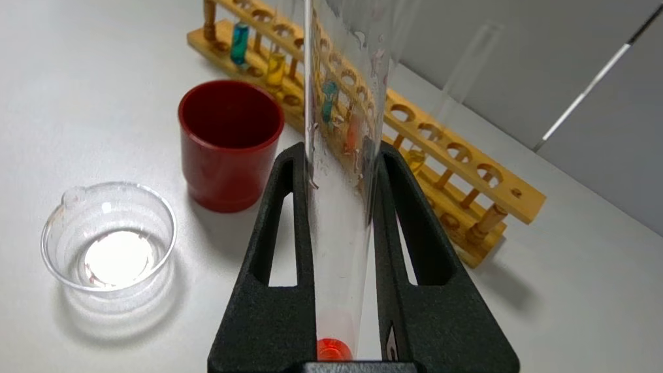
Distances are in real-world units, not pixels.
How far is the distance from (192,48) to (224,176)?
25.6 centimetres

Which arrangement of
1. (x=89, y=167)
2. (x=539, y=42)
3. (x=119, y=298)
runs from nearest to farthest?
(x=119, y=298), (x=89, y=167), (x=539, y=42)

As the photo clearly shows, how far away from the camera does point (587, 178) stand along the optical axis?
1.690 ft

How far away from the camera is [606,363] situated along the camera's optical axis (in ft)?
1.239

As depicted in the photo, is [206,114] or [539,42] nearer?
[206,114]

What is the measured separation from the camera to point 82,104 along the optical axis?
1.325ft

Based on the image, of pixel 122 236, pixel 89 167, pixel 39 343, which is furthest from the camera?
pixel 89 167

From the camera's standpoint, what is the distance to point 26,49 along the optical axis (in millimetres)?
429

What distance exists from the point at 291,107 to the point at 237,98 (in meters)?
0.113

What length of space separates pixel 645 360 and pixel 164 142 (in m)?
0.476

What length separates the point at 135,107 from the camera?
420 millimetres

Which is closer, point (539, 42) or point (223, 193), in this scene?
point (223, 193)

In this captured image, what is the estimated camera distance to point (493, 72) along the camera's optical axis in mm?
522

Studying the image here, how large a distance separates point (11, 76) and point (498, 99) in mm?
544

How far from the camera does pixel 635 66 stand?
1.406 feet

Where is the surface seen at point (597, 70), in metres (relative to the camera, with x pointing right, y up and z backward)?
(0.273, 0.120, -0.451)

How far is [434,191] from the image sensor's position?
0.431 metres

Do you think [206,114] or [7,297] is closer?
[7,297]

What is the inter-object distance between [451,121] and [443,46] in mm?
99

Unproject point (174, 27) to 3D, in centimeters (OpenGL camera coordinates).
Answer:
(-19.9, 20.2, -52.0)

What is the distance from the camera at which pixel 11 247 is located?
0.301 meters

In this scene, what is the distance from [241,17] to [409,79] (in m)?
0.252

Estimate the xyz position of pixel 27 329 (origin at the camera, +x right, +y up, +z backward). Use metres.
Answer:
(-0.204, -0.096, -0.272)
